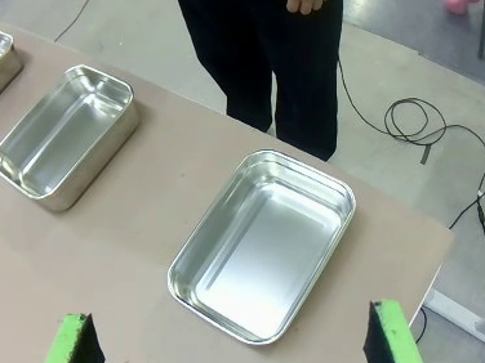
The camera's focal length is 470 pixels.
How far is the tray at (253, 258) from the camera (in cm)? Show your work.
Real size ≈ 18.8 cm
Opposite edges: (212, 324), (309, 167)
Size in the image = √((309 - 212)² + (324 - 167)²) = 185 px
Distance from the camera = focal length × real size / size in the image = 470 × 18.8 / 185 = 47.8 cm
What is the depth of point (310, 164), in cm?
52.3
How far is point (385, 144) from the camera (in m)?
1.545
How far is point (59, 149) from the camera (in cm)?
60.0
